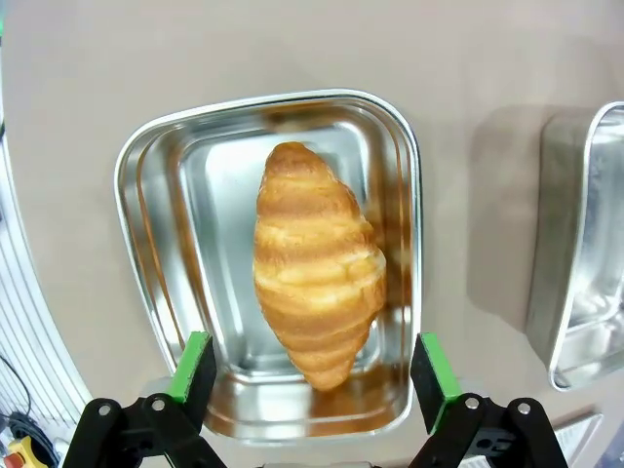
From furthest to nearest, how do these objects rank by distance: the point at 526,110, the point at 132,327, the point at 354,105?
the point at 132,327 > the point at 526,110 > the point at 354,105

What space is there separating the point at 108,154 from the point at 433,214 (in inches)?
7.77

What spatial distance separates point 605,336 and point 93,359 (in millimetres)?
422

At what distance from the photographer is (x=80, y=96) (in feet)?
0.56

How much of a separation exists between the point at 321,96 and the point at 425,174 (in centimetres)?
8.9

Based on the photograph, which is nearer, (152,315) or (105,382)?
(152,315)

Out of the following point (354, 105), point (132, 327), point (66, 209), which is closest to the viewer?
point (354, 105)

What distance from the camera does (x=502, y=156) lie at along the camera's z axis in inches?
7.26

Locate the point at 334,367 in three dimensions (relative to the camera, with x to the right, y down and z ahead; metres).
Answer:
(0.012, 0.070, 0.187)

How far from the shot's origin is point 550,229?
0.584 ft

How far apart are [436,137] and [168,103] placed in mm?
150

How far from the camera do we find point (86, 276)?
212 millimetres

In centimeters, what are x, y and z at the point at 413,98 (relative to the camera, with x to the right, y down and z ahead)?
(5.5, -7.7, 17.5)

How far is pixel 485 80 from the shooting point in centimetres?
17.0

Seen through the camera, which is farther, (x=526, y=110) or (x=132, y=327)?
(x=132, y=327)

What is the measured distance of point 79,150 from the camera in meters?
0.18

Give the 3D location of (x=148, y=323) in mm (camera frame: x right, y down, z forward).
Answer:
(-114, 57, 223)

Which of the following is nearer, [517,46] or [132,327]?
[517,46]

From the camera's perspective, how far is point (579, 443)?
286 mm

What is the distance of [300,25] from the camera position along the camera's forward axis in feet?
0.53

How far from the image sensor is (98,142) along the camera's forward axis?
182 mm

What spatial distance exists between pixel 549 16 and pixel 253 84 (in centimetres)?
19.0

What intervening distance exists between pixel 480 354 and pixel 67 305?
0.31 meters
